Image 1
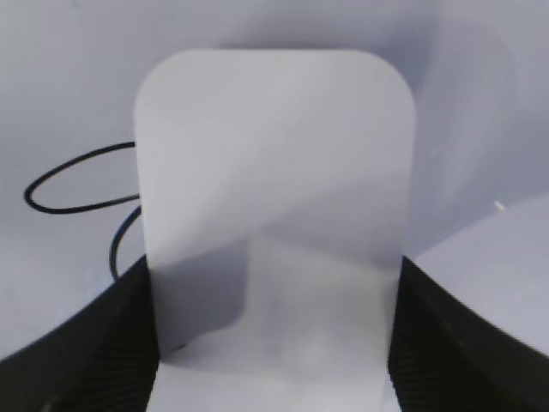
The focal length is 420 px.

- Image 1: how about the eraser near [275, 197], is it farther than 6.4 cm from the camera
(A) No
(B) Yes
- B
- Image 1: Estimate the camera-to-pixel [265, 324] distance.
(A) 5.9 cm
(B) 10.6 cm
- B
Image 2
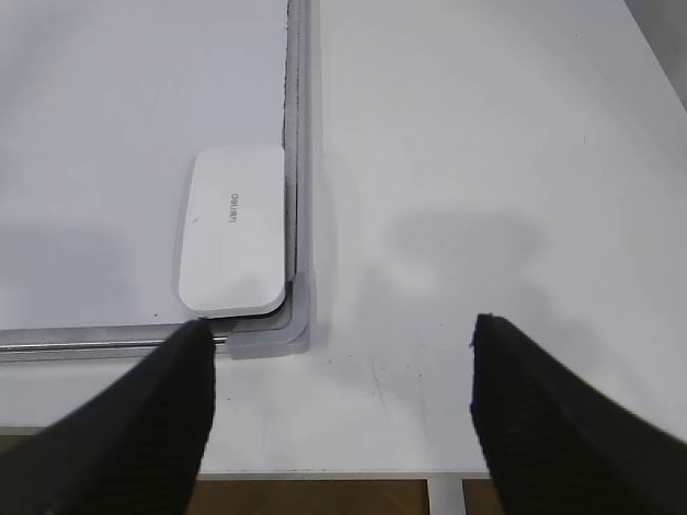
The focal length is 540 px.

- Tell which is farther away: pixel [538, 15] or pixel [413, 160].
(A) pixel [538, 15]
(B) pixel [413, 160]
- A
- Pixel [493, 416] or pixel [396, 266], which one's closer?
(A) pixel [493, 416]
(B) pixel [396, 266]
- A
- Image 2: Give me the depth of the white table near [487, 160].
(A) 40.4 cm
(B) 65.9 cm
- A
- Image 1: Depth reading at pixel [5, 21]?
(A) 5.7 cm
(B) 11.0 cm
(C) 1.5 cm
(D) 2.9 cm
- B
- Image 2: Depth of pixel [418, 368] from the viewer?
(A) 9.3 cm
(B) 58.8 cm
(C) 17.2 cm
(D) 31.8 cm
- D
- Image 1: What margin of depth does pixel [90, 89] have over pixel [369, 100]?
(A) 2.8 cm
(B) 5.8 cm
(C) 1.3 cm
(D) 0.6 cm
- A
